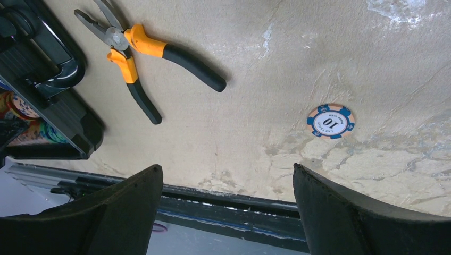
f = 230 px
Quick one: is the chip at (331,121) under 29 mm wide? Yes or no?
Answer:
No.
